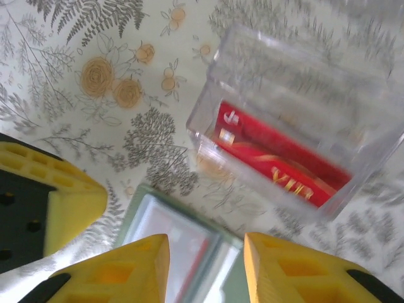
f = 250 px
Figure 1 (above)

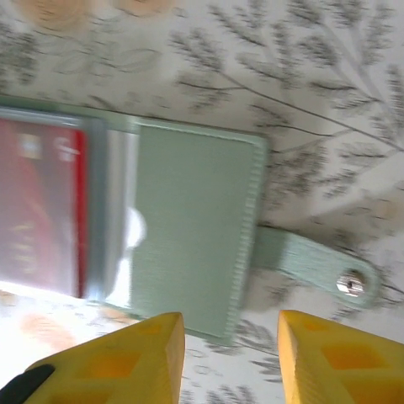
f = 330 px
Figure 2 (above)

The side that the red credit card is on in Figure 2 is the left.
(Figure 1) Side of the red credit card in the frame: right.
